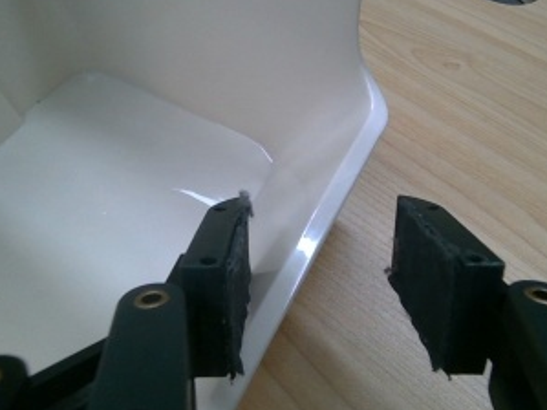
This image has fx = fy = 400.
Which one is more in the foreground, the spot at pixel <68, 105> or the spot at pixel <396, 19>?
spot at pixel <68, 105>

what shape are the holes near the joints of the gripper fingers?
small and round

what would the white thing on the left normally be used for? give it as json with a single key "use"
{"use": "holding or storing things"}

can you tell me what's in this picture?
a black two-fingered gripper is open around the edge of a shiny white plastic container on a light wood-grain surface.

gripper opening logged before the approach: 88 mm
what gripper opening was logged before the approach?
88 mm

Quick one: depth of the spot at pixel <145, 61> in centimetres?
19.3

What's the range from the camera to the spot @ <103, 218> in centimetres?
16.6

